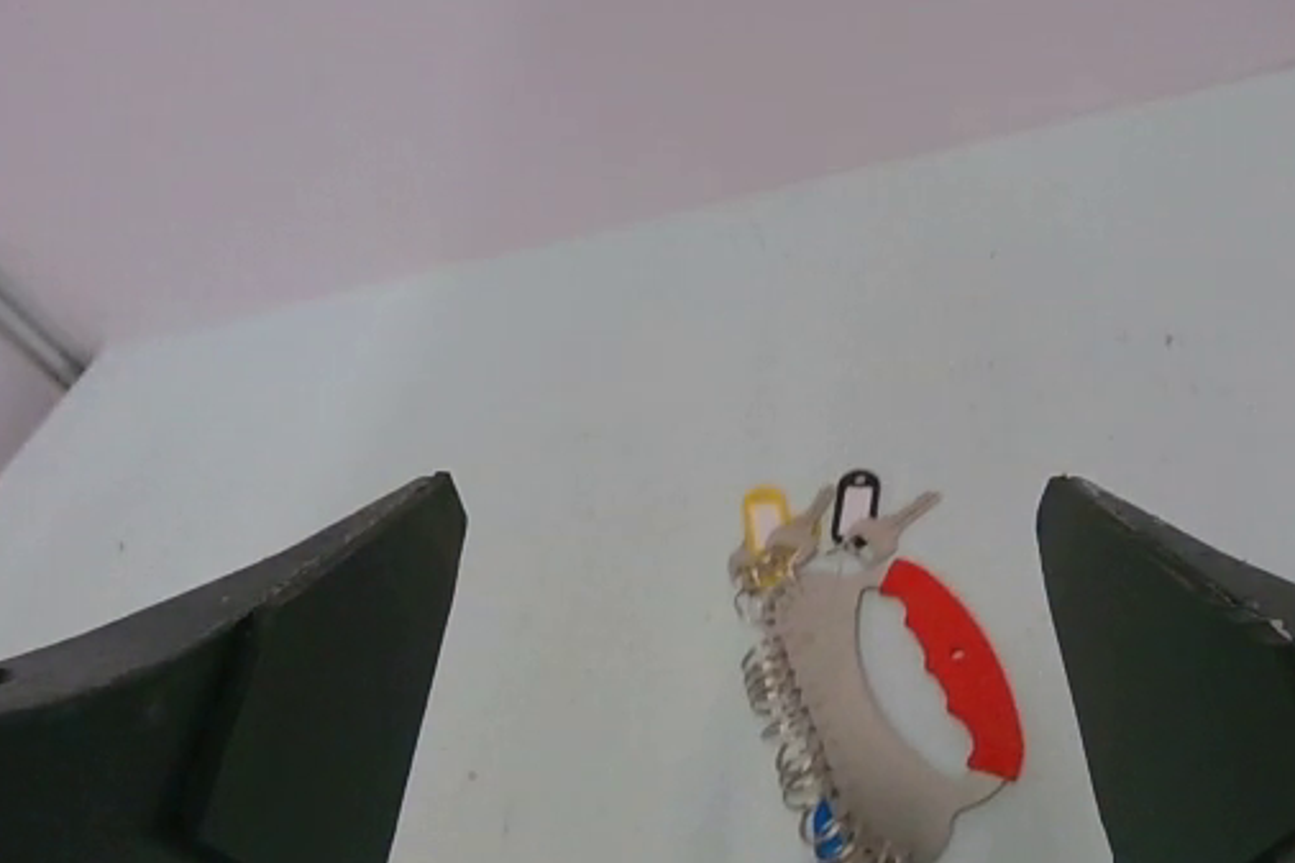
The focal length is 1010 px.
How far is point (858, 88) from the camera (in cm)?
71.4
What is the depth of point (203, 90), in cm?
76.4
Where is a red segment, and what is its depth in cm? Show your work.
Position in the image: (963, 661)
Opposite edges: (938, 678), (993, 650)
Size in the image = √((993 − 938)² + (678 − 650)²) = 62 px
Real size ≈ 2.6 cm
Distance = focal length × real size / size in the image = 1010 × 2.6 / 62 = 42.4 cm
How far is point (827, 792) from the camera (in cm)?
40.4
